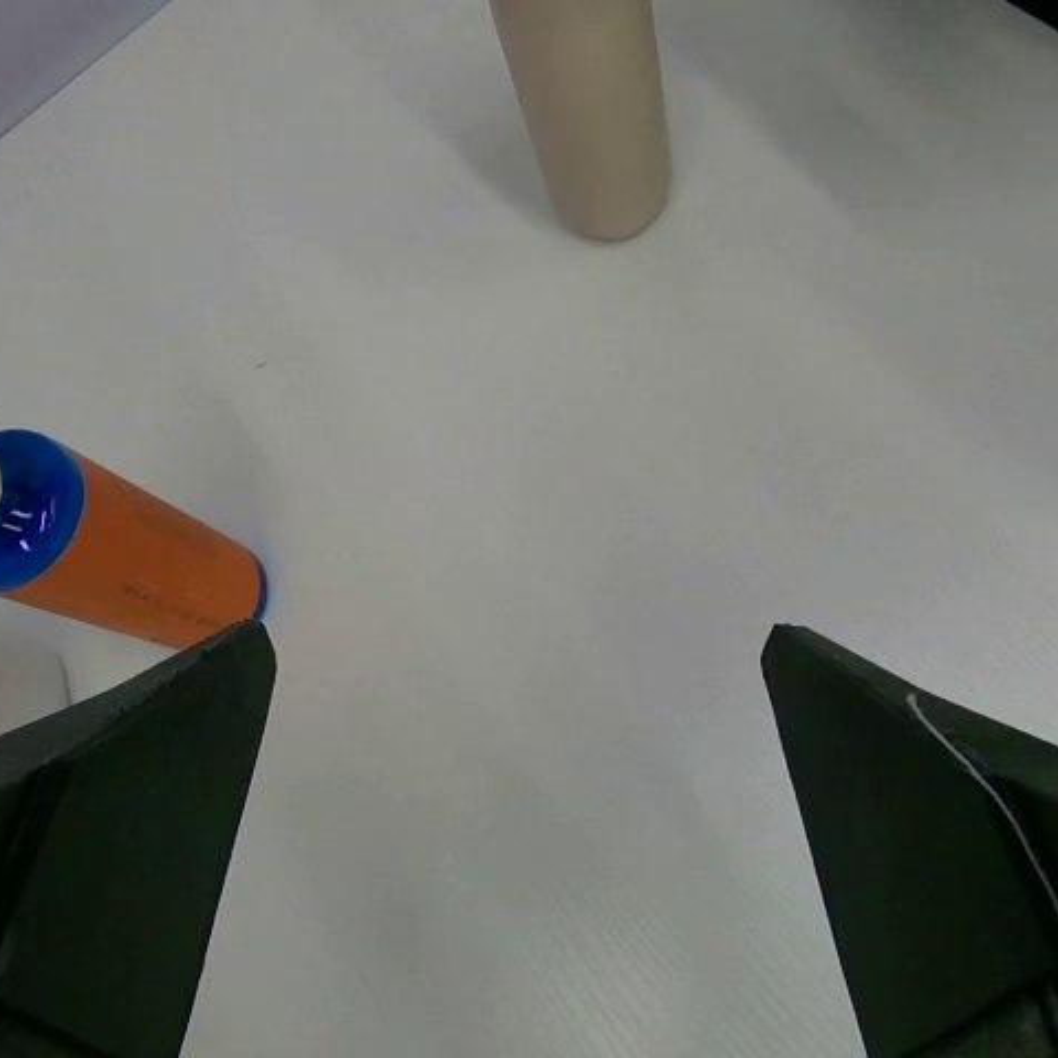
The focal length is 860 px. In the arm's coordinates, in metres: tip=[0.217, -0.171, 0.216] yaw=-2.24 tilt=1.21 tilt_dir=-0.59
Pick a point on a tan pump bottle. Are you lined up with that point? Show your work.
Tan pump bottle: pixel (587, 111)
Going straight down, the gripper lands at: (643, 753)
Error right in the image ~ -0.005 m
Error up in the image ~ 0.241 m
Image right, in the arm's axes = (cos(yaw), sin(yaw)) = (cos(-2.24), sin(-2.24)) = (-0.620, -0.784)
Image up, in the arm's axes = (-sin(yaw), cos(yaw)) = (0.784, -0.620)
Move = error right * image right + error up * image up = -0.005 * (-0.620, -0.784) + 0.241 * (0.784, -0.620) = (0.192, -0.145) m
New position = tip + move = (0.217, -0.171) + (0.192, -0.145) = (0.409, -0.316) m
Length of the move = sqrt(0.192**2 + (-0.145)**2) = 0.241 m
Lined up (within 0.02 m)? 0.241 >= 0.02, so no
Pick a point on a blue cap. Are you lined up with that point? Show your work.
Blue cap: pixel (34, 490)
Going straight down, the gripper lands at: (643, 753)
Error right in the image ~ -0.182 m
Error up in the image ~ 0.073 m
Image right, in the arm's axes = (cos(yaw), sin(yaw)) = (cos(-2.24), sin(-2.24)) = (-0.620, -0.784)
Image up, in the arm's axes = (-sin(yaw), cos(yaw)) = (0.784, -0.620)
Move = error right * image right + error up * image up = -0.182 * (-0.620, -0.784) + 0.073 * (0.784, -0.620) = (0.170, 0.097) m
New position = tip + move = (0.217, -0.171) + (0.170, 0.097) = (0.387, -0.074) m
Length of the move = sqrt(0.170**2 + 0.097**2) = 0.196 m
Lined up (within 0.02 m)? 0.196 >= 0.02, so no
